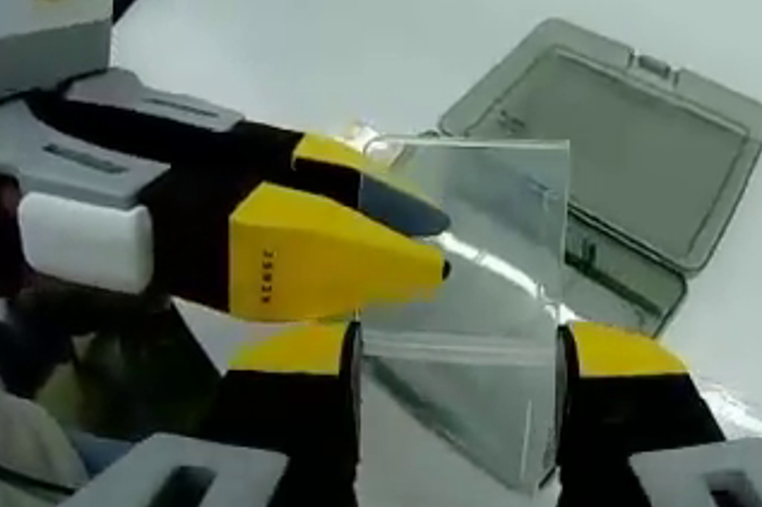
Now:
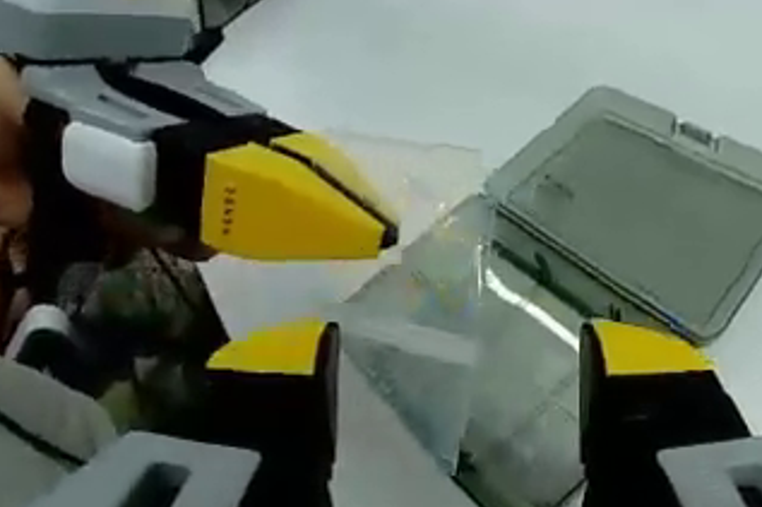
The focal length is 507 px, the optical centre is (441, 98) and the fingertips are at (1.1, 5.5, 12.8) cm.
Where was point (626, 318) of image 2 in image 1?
[600, 261]
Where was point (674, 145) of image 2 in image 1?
[631, 79]
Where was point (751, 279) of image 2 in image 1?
[725, 214]
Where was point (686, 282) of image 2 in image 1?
[658, 213]
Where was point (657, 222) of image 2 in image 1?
[621, 155]
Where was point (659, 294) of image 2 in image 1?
[632, 225]
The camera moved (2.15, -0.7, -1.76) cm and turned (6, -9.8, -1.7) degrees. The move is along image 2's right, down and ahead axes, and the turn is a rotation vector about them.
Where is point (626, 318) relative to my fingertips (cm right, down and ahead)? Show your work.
Match in image 1: (600, 261)
Lens distortion: too large to triangulate
Estimated depth ≈ 22.6 cm
Right of the camera ≈ 9.3 cm
Down from the camera ≈ 11.1 cm
From the fingertips = (right, down, depth) - fingertips = (9.3, 11.1, 22.6) - (1.1, 5.5, 12.8) = (8.2, 5.6, 9.8) cm
Between the fingers? no
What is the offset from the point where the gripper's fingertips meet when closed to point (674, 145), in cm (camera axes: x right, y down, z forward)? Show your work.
Match in image 1: (631, 79)
Lens distortion: too large to triangulate
Estimated depth ≈ 29.2 cm
Right of the camera ≈ 14.5 cm
Down from the camera ≈ 2.9 cm
From the fingertips = (right, down, depth) - fingertips = (14.5, 2.9, 29.2) - (1.1, 5.5, 12.8) = (13.4, -2.6, 16.4) cm
Between the fingers? no
